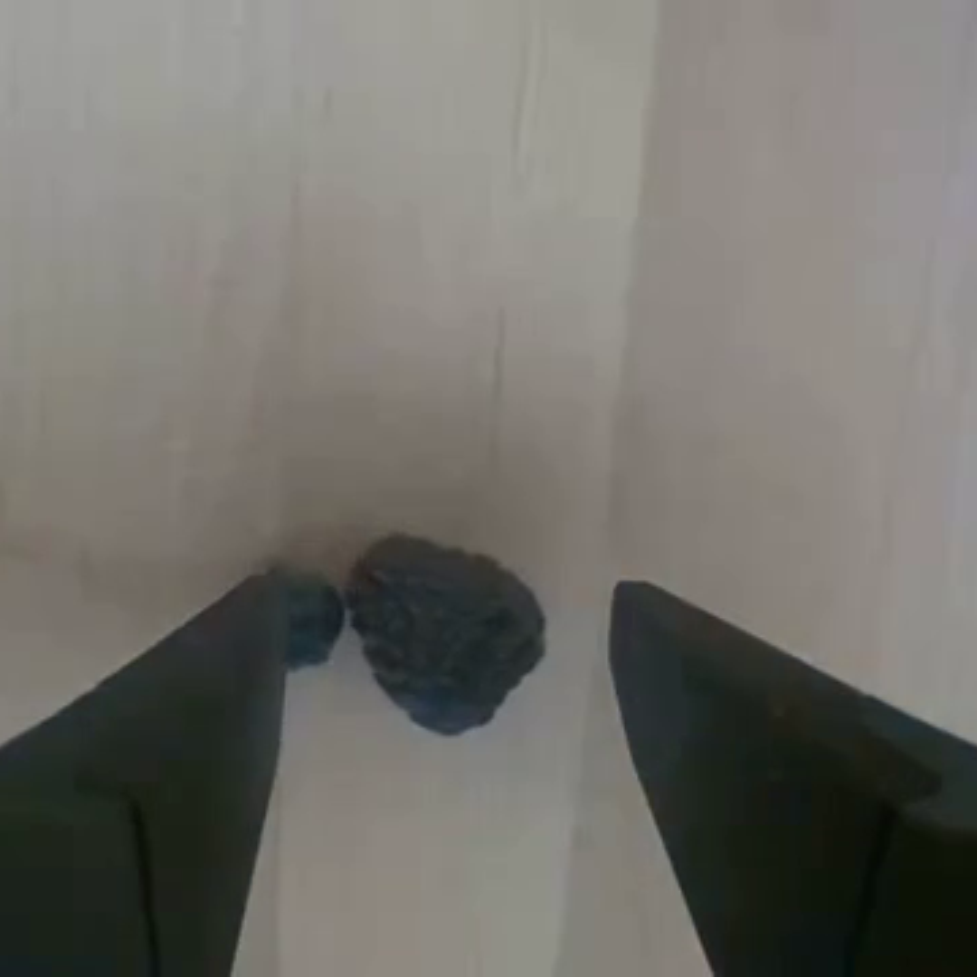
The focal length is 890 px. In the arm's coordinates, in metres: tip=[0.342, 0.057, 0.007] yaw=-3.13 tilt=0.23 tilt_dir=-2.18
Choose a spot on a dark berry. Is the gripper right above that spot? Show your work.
Dark berry: at (446, 630)
Spot straight below the gripper: (442, 614)
Gap right in the image ~ 0.001 m
Gap up in the image ~ -0.003 m
Image right, in the arm's axes = (cos(yaw), sin(yaw)) = (cos(-3.13), sin(-3.13)) = (-1.000, -0.012)
Image up, in the arm's axes = (-sin(yaw), cos(yaw)) = (0.012, -1.000)
Move = gap right * image right + gap up * image up = 0.001 * (-1.000, -0.012) + (-0.003) * (0.012, -1.000) = (-0.001, 0.003) m
Target = tip + move = (0.342, 0.057) + (-0.001, 0.003) = (0.341, 0.060) m
Distance to move = sqrt((-0.001)**2 + 0.003**2) = 0.003 m
Lined up (within 0.02 m)? 0.003 < 0.02, so yes
